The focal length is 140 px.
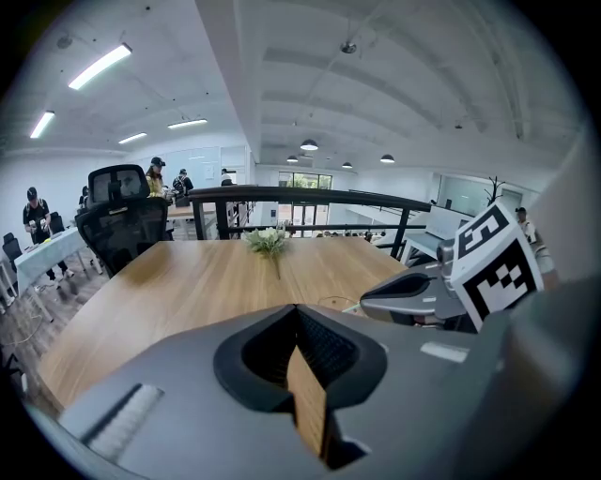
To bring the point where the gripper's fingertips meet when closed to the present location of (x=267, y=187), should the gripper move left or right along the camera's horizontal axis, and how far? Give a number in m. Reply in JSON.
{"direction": "left", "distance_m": 0.179}

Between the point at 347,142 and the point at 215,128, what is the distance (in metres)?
5.022

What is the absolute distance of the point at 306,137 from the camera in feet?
16.444

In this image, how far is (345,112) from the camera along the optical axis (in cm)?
330.2

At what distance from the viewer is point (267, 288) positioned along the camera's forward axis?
0.395 meters

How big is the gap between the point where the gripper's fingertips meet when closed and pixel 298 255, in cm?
48.4

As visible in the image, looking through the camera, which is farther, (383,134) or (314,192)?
(383,134)

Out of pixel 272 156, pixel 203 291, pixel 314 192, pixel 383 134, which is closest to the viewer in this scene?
pixel 203 291

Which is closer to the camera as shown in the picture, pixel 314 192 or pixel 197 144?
pixel 314 192

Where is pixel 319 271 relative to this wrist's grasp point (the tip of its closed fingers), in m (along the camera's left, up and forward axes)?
(-0.070, -0.069, 0.381)

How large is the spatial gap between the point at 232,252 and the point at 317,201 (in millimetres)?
568

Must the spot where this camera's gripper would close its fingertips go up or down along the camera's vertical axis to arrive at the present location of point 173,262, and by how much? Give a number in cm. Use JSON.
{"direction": "down", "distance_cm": 5.1}

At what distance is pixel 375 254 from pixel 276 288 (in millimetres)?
505

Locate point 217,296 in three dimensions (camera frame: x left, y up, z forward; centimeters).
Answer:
(22.1, -16.4, 34.0)

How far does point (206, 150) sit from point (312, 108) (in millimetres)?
3607

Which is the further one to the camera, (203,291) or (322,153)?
(322,153)

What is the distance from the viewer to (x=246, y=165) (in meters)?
4.273

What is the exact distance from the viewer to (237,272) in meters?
0.453

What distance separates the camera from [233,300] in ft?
1.104

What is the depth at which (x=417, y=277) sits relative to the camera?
151mm

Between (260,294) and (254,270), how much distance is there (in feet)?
0.410

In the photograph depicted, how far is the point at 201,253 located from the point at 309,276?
0.474m

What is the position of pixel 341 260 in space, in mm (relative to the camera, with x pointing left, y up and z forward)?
(-182, -96, 573)

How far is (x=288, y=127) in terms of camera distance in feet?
14.012

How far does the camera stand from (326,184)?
6506 millimetres

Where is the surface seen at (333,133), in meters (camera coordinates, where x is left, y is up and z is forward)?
(-1.363, 3.948, 4.558)

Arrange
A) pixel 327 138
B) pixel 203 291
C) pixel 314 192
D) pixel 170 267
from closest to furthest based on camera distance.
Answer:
1. pixel 203 291
2. pixel 170 267
3. pixel 314 192
4. pixel 327 138
